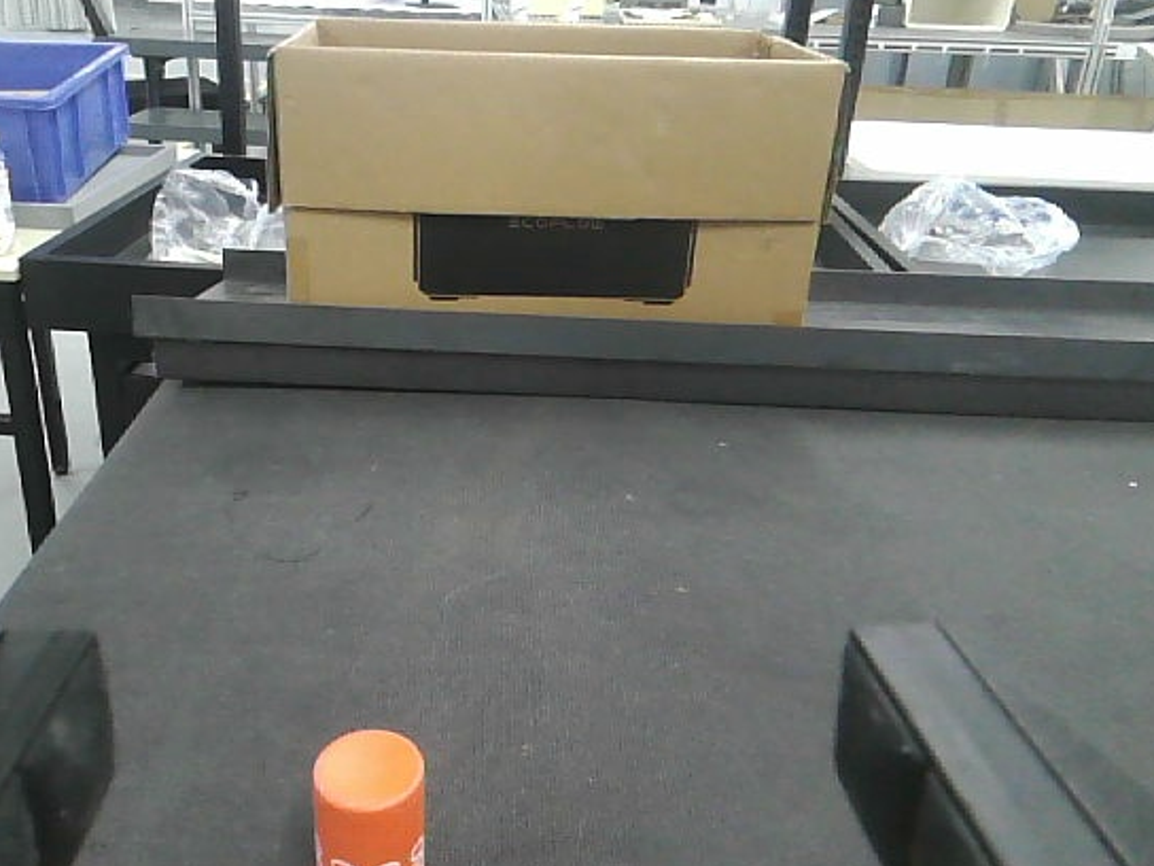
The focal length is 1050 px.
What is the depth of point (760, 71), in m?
0.827
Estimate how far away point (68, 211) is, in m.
1.429
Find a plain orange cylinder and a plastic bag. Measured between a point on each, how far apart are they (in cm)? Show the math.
Plain orange cylinder: at (372, 771), depth ≈ 41.8 cm
Plastic bag: at (951, 223), depth ≈ 158.4 cm
Gap across the image ≈ 86.3 cm
Depth gap = 158.4 − 41.8 = 116.6 cm
Distance = √(gap across the image² + depth gap²) = √(86.3² + 116.6²) = 145.1 cm
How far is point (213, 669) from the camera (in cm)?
59.1
